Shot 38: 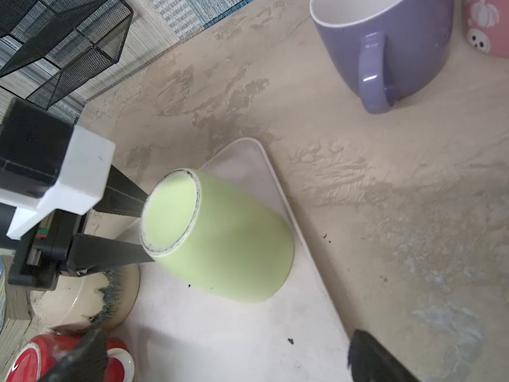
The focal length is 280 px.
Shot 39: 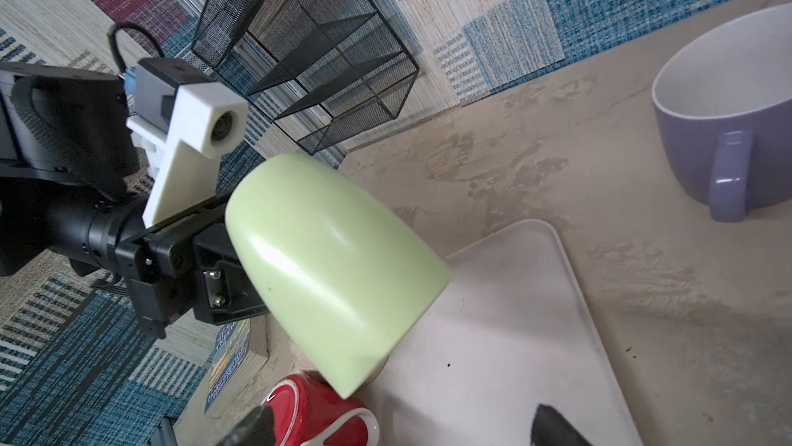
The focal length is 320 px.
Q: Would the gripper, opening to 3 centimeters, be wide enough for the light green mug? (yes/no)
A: No.
